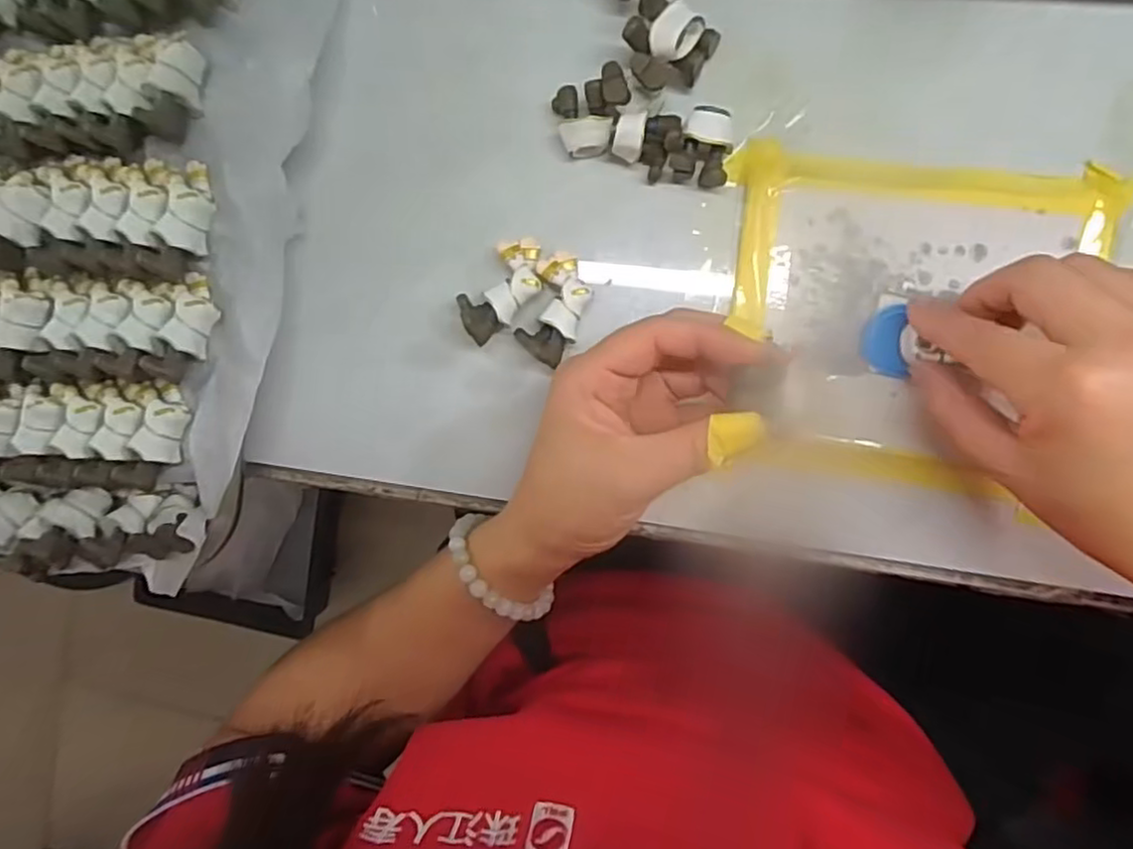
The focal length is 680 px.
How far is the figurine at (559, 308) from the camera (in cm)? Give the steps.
Opposite edges: (573, 257), (537, 361)
Actual span ≈ 4.9 cm
Span in the image = √((573 - 537)² + (361 - 257)²) = 110 px
Depth = focal length × actual span / span in the image = 680 × 4.9 / 110 = 30.3 cm
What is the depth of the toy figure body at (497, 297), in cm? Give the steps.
Opposite edges: (540, 248), (464, 329)
Actual span ≈ 4.9 cm
Span in the image = √((540 - 464)² + (329 - 248)²) = 111 px
Depth = focal length × actual span / span in the image = 680 × 4.9 / 111 = 30.0 cm
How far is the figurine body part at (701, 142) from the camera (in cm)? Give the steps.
Opposite edges: (701, 105), (702, 188)
Actual span ≈ 3.6 cm
Span in the image = √((702 - 701)² + (188 - 105)²) = 83 px
Depth = focal length × actual span / span in the image = 680 × 3.6 / 83 = 29.5 cm
